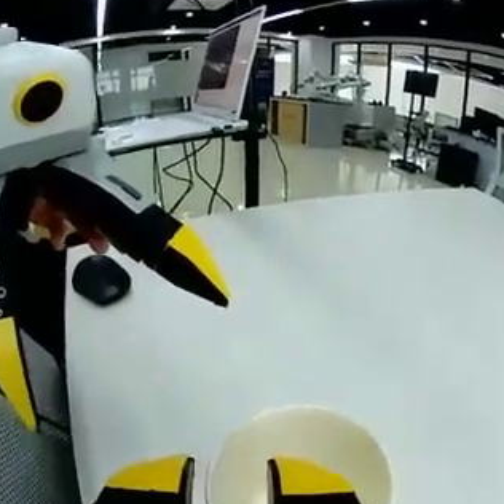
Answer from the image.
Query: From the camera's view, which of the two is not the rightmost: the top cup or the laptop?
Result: the laptop
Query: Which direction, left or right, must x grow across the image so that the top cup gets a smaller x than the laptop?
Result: left
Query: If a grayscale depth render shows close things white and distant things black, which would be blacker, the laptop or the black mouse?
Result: the laptop
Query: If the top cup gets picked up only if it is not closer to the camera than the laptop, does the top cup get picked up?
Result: no
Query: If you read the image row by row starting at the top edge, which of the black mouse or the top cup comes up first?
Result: the black mouse
